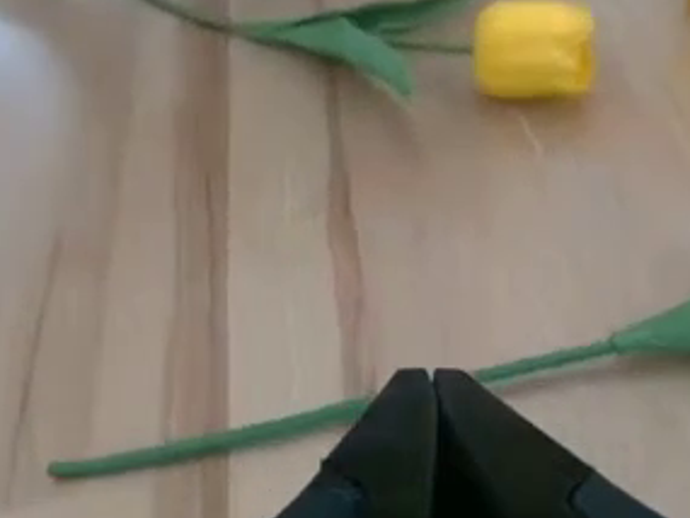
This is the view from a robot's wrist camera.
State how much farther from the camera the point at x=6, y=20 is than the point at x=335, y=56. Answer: 9.9cm
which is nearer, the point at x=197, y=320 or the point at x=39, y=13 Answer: The point at x=197, y=320
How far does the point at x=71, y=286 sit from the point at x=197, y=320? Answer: 5.7cm
